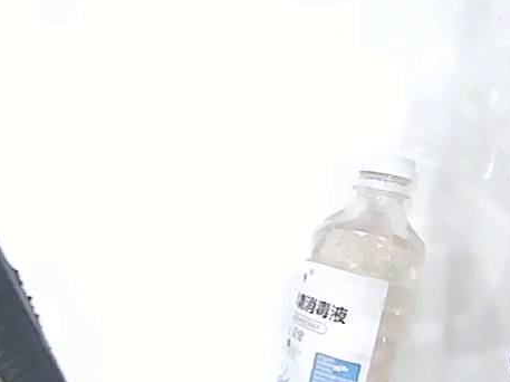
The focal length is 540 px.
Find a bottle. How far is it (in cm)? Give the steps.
Pixel: (350, 323)
Edges: (293, 308), (405, 334)
Apparent span = √((405 - 293)² + (334 - 308)²) = 115 px
Physical span ≈ 6.1 cm
Distance = focal length · physical span / apparent span = 540 · 6.1 / 115 = 28.6 cm
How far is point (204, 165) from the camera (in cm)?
34.3
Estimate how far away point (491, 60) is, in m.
0.324
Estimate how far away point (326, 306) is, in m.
0.270
